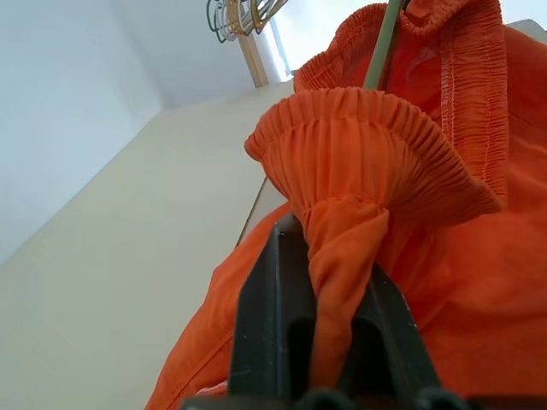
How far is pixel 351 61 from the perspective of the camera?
0.121m

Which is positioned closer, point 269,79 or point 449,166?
point 449,166

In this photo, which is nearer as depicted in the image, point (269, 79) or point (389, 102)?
point (389, 102)

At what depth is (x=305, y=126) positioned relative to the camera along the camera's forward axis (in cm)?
7.3

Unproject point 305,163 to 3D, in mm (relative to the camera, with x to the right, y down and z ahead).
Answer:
(7, -9, 71)

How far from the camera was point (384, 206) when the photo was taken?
6.9 cm

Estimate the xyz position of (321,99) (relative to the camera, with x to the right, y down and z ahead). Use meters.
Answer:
(0.010, -0.023, 0.072)

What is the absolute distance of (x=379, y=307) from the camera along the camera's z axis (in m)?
0.061

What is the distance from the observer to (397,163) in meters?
0.070

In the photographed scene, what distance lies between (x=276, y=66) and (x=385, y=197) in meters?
0.779

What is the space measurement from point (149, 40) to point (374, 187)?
0.924 m

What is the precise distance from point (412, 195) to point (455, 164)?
11 millimetres

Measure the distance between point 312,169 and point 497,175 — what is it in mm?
62

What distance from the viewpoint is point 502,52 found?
0.107m

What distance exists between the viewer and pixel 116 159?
718mm

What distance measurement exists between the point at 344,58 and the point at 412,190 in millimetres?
67

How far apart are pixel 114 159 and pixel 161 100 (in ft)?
0.709

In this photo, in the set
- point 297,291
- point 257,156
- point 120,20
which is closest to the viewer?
point 297,291

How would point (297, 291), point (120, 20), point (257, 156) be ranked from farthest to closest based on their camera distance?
1. point (120, 20)
2. point (257, 156)
3. point (297, 291)

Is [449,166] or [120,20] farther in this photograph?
[120,20]

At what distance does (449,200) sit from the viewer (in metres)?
0.082

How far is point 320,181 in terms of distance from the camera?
0.069 m

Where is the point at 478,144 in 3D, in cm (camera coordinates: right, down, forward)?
(6.2, -1.8, 10.1)
